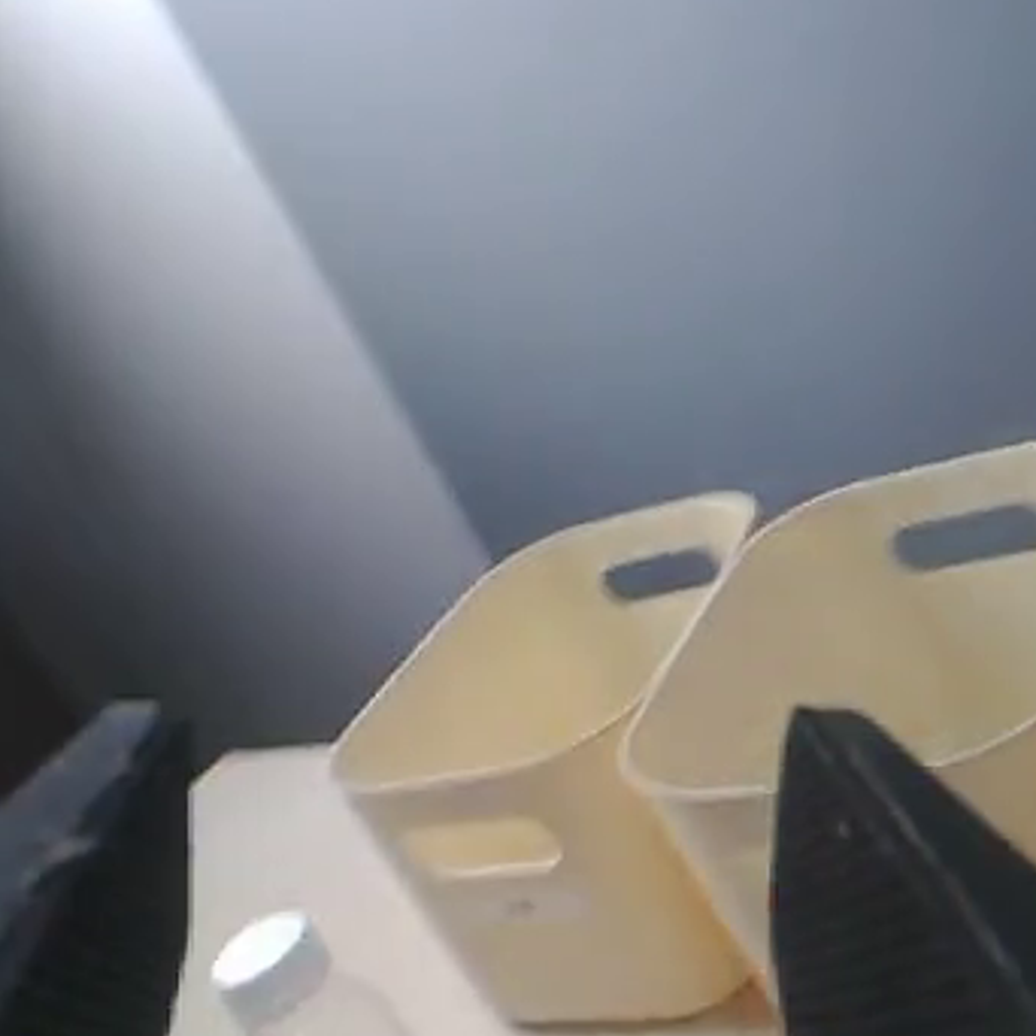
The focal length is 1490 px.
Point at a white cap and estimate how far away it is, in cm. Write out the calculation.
Pixel: (274, 961)
Edge pixels: (222, 998), (317, 935)
Size in pixels = sqrt((317 - 222)**2 + (998 - 935)**2) = 114 px
Real size ~ 3.8 cm
Distance = focal length * real size / size in pixels = 1490 * 3.8 / 114 = 49.7 cm
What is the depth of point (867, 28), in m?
0.950
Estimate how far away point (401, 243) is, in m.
1.261
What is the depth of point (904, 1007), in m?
0.091
